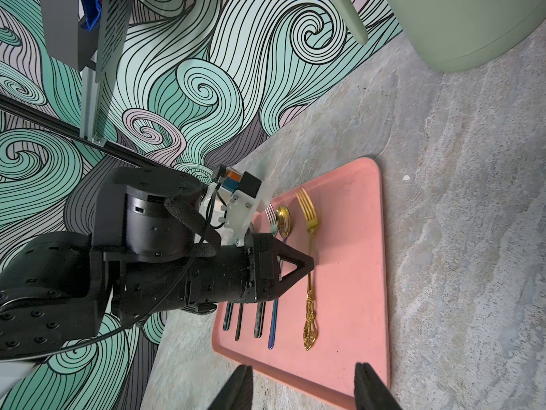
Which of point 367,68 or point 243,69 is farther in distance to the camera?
point 243,69

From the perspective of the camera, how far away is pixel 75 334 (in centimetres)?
19.0

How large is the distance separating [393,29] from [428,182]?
0.292 m

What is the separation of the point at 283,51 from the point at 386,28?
184 mm

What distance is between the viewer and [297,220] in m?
0.375

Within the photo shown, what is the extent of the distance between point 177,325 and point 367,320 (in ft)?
1.962

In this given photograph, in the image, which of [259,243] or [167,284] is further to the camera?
[259,243]

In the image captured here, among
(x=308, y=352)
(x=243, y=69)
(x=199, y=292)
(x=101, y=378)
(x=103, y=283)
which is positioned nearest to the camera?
(x=103, y=283)

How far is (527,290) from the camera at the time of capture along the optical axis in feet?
0.474

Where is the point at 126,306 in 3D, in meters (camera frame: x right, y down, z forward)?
(-0.119, 0.079, 0.207)

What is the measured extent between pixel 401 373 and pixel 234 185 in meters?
0.268

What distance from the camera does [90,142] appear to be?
775 mm

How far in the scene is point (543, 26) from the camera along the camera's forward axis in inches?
6.73

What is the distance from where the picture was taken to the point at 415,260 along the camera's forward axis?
0.694ft

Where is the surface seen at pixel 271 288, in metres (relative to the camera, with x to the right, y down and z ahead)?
(0.001, 0.085, 0.254)

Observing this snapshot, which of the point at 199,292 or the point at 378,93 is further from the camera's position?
the point at 378,93

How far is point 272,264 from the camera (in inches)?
10.16

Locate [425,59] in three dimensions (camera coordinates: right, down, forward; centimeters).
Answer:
(18.6, -16.5, 25.7)

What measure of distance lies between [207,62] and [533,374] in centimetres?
60.5

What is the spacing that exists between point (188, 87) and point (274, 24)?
252mm

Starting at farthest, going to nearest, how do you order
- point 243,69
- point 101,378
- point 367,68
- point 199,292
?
point 101,378
point 243,69
point 367,68
point 199,292

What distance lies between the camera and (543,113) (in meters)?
0.160

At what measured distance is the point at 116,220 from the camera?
7.71 inches
